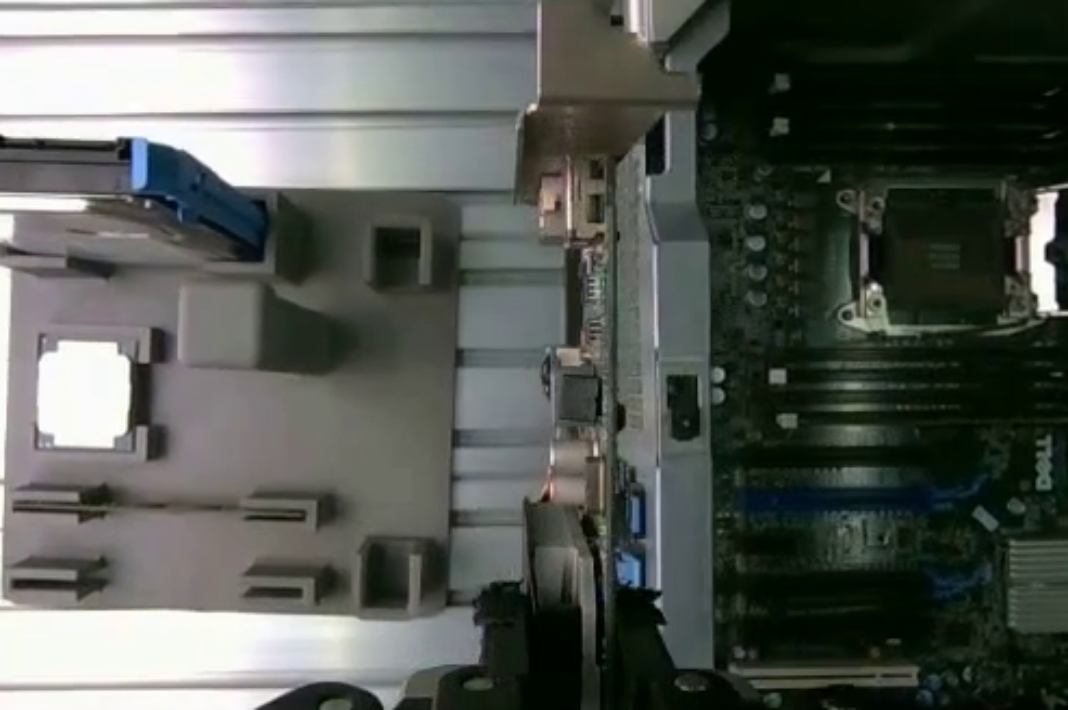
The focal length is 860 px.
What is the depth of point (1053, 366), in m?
0.407
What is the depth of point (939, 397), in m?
0.406
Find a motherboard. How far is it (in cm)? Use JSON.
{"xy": [965, 330], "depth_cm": 40.6}
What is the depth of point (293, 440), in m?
0.416
